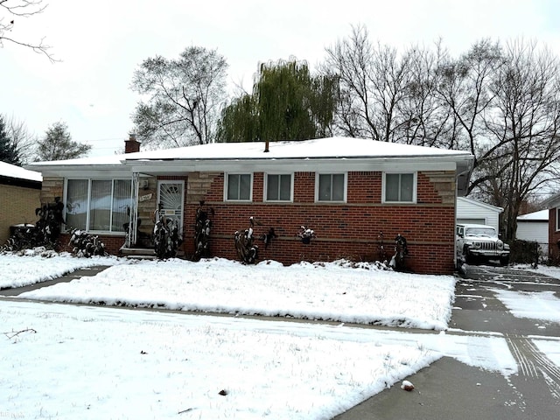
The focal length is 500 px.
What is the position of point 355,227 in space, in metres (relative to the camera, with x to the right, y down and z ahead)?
(2.14, 0.51, 14.01)

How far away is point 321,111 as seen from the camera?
29391 millimetres

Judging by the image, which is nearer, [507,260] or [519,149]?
[507,260]

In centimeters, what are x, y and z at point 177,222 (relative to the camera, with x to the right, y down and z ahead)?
(-335, 41, 1616)

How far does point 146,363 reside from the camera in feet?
15.3

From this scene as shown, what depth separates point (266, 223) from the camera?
14.8m

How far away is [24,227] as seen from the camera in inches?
795

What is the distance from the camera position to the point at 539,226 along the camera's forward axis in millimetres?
42156

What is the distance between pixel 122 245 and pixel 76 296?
7324mm

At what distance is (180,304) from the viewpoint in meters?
8.45

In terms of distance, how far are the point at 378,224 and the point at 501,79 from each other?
20862 mm

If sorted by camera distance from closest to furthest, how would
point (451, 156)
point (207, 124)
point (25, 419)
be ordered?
point (25, 419), point (451, 156), point (207, 124)

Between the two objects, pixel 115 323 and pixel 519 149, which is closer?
pixel 115 323

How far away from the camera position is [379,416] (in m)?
3.77

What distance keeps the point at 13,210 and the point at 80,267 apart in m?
10.2

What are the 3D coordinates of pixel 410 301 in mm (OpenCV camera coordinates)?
(2273, 1589, 8617)

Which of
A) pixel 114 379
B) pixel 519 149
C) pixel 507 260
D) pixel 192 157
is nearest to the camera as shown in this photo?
pixel 114 379

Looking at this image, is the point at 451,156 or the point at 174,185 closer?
the point at 451,156

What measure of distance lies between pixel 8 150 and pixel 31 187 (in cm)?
1659

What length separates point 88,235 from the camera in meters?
16.0

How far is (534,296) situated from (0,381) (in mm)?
10068

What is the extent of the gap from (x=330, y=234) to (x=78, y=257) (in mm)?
7754

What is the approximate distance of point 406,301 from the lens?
8602 millimetres
